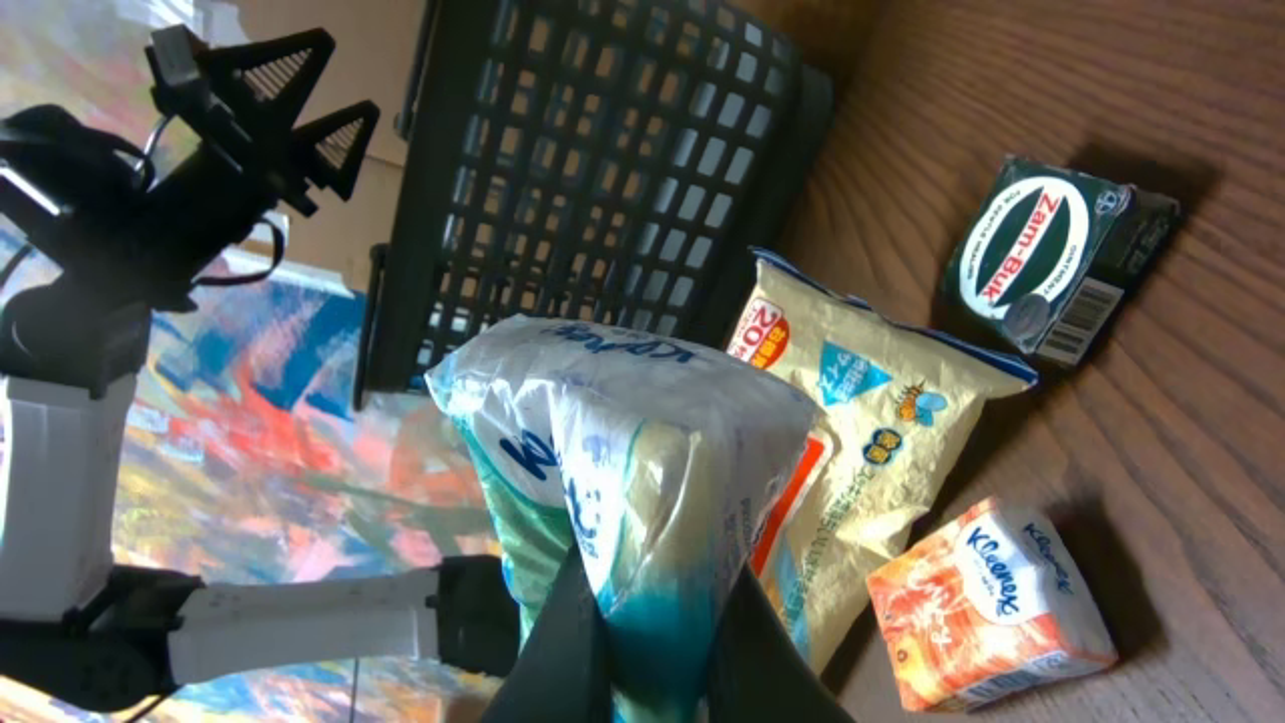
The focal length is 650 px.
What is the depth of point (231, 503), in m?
1.18
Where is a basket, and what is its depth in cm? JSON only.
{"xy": [617, 123], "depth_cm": 43.7}
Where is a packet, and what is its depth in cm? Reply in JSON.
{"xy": [898, 382], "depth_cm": 25.4}
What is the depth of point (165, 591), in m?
0.52
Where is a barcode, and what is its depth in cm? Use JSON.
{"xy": [1095, 300], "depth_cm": 22.2}
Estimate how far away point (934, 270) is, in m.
0.32
